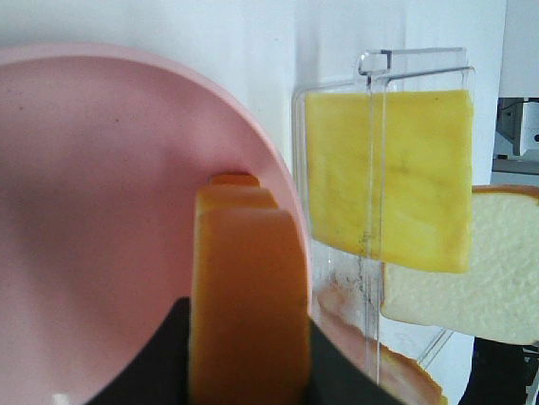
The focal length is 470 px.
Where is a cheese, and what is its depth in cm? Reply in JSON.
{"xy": [421, 223], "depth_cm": 21.1}
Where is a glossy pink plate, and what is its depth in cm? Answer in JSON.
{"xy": [74, 151], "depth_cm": 14.7}
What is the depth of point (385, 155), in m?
0.21
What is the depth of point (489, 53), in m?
0.48
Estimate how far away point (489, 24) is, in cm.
46.8
